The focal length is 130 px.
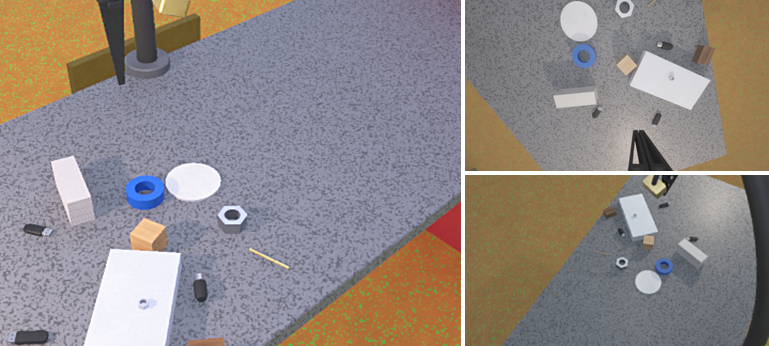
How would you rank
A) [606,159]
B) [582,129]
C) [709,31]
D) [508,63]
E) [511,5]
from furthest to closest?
[709,31] > [606,159] > [582,129] > [508,63] > [511,5]

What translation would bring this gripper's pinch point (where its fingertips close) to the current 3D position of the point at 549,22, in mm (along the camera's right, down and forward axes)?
(-181, -189, 218)

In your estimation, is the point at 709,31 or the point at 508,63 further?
the point at 709,31

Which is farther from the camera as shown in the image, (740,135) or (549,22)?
(740,135)

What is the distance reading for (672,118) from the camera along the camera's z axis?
0.414m

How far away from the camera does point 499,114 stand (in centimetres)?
38.6

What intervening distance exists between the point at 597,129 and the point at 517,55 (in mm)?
303

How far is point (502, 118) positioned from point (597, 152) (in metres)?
0.312

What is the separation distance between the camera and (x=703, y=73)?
36.9 cm

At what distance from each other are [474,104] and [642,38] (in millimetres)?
1899

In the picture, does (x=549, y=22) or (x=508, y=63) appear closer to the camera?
(x=549, y=22)

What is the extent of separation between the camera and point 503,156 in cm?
158.2

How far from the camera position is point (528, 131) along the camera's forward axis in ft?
1.340

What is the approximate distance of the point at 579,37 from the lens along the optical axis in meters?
0.322

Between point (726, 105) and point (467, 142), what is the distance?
303.7cm

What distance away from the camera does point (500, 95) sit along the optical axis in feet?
1.205

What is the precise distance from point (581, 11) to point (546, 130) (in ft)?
1.202

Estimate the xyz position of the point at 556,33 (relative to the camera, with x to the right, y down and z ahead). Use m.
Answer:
(-0.151, -0.130, 0.321)

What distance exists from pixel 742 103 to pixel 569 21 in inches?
77.85

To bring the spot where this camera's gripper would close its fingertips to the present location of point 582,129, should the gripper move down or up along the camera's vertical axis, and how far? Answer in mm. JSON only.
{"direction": "down", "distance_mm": 108}

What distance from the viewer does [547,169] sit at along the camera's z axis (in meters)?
0.462

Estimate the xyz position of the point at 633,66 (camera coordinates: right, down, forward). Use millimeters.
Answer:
(41, -46, 318)

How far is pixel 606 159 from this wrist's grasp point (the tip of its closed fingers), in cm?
43.4

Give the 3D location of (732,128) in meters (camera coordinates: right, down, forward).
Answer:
(1.415, 0.528, 1.576)

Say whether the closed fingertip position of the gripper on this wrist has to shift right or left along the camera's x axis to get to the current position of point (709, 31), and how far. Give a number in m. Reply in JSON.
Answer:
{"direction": "right", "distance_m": 0.852}

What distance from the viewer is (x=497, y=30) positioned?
31.4 centimetres

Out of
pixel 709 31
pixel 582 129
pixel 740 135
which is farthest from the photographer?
pixel 740 135
